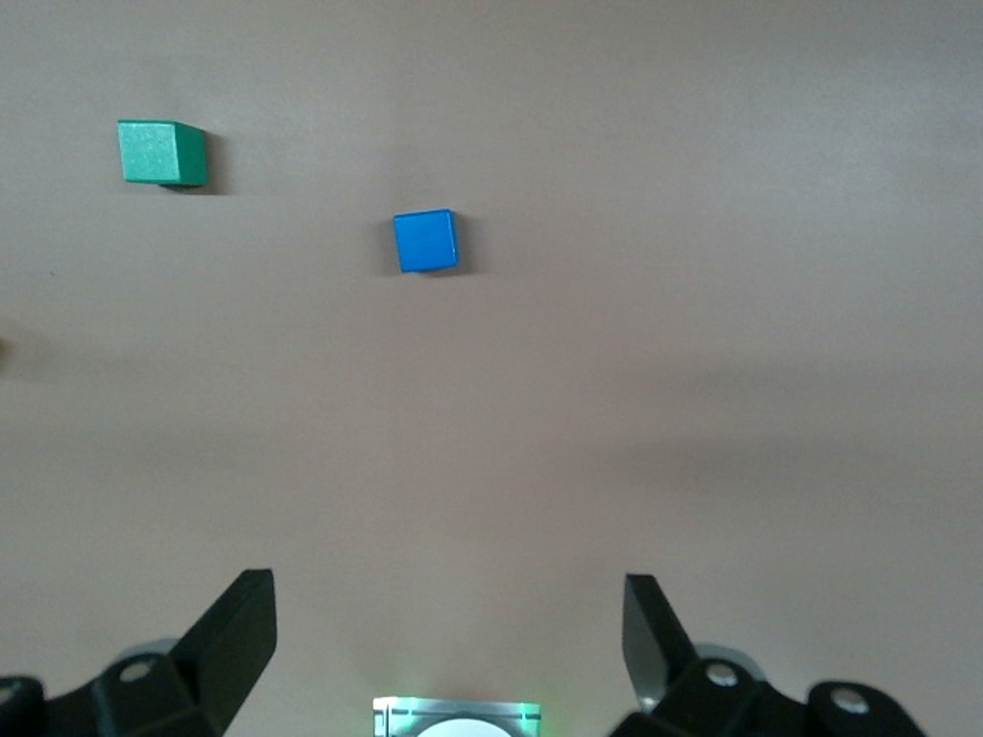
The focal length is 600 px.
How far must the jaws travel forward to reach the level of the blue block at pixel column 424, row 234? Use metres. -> 0.374 metres more.
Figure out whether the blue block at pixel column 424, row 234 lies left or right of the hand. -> Easy: left.
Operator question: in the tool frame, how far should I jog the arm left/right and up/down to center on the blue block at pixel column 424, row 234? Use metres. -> Go 0.047 metres to the left and 0.137 metres up.
